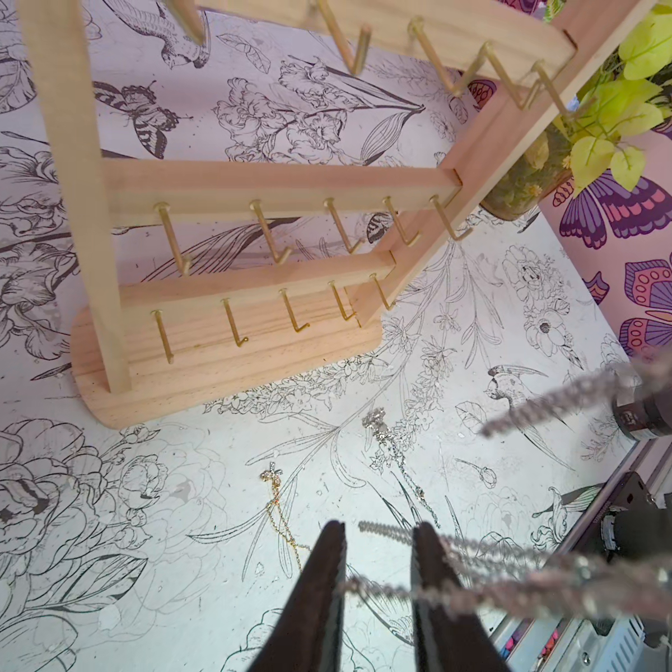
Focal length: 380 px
**Question:** Advance the TCP 20 cm along its approach direction: would it remain short of the gold hook near (256, 204)?
A: No
B: Yes
**Answer:** A: No

**Question:** Advance the TCP 8.2 cm along its approach direction: would it remain short of the jewelry display stand near (148, 353)?
A: Yes
B: No
**Answer:** A: Yes

**Question:** Should the TCP slide left or right to align with the gold hook near (256, 204)?
A: left
B: right
**Answer:** A: left

**Question:** Please say whether the jewelry display stand near (148, 353) lies to the right of the robot's hand.
A: No
B: Yes
**Answer:** A: No

